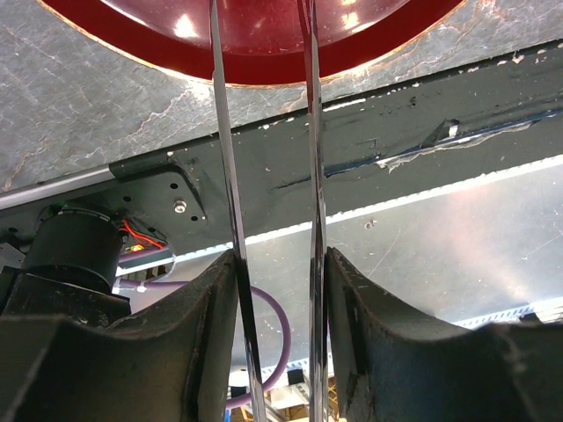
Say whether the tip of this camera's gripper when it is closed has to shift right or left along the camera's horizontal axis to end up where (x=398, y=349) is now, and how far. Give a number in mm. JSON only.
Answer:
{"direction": "right", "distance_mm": 18}

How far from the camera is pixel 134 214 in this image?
0.292 metres

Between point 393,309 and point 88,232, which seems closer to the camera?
point 393,309

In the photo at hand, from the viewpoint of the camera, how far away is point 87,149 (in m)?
0.249

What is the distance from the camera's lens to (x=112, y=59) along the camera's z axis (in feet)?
0.682

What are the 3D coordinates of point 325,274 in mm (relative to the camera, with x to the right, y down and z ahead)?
(15, 24, 131)

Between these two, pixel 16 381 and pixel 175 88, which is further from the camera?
pixel 175 88

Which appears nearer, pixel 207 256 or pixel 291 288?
pixel 207 256

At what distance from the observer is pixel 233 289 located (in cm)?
11.0

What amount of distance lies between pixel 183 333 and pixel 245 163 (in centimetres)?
22.4

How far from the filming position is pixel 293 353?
0.574 metres

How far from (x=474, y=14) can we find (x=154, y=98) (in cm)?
21.7

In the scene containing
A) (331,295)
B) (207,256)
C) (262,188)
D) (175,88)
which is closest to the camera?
(331,295)

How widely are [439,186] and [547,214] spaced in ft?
0.551

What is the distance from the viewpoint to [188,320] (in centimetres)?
7.5

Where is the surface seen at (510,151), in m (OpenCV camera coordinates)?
(0.203, -0.055, 0.309)

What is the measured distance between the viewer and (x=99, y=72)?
0.697 feet

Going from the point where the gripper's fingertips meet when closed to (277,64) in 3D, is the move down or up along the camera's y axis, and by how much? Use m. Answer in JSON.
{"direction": "up", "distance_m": 0.111}

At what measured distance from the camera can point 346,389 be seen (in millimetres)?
87

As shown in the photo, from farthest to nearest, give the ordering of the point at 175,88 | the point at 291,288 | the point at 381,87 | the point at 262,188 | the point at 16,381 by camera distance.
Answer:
the point at 291,288 > the point at 262,188 > the point at 381,87 > the point at 175,88 > the point at 16,381

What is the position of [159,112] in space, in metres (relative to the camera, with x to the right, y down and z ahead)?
(-0.088, -0.069, 0.237)

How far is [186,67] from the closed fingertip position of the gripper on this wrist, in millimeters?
127

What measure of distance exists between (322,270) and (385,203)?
220 mm

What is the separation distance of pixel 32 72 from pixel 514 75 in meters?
0.329

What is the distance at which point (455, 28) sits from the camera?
0.742ft

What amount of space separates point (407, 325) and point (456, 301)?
1.703 ft

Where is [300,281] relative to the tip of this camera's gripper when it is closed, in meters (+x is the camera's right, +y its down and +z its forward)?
(0.018, 0.064, 0.266)
